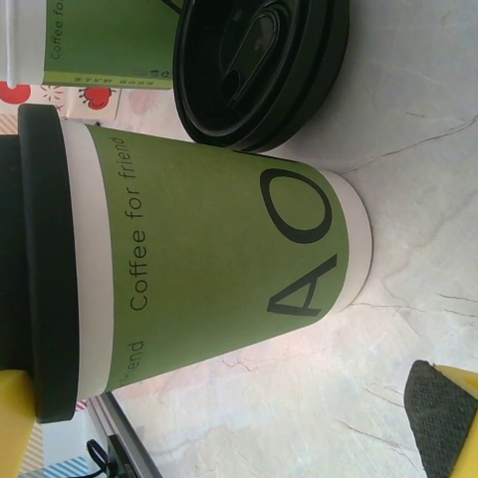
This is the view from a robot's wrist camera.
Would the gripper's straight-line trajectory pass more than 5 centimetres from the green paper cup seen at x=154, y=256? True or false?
False.
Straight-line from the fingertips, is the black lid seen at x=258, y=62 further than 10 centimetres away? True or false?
True.
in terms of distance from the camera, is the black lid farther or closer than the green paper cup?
Farther.
